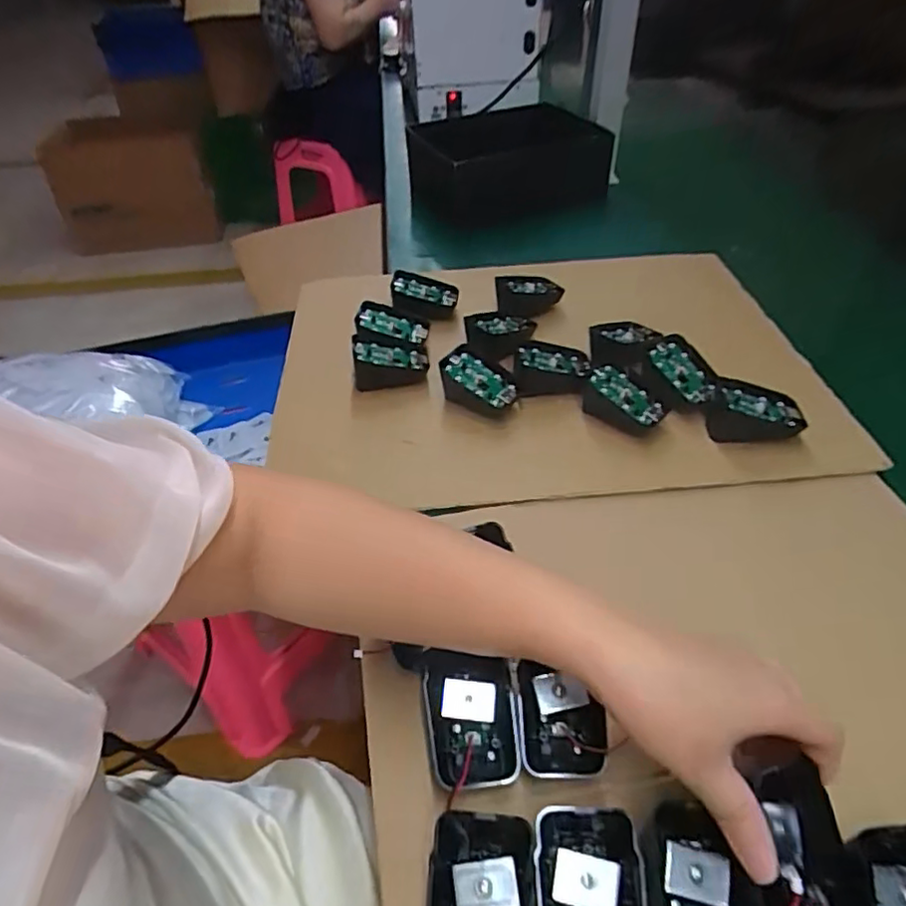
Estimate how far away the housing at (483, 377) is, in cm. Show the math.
Endpoints: (439, 362), (513, 406)
Real size: about 7.5 cm
Size in the image = sqrt((513 - 439)^2 + (406 - 362)^2) = 86 px
Focal length: about 610 px
Depth = focal length * real size / size in the image = 610 * 7.5 / 86 = 53.2 cm
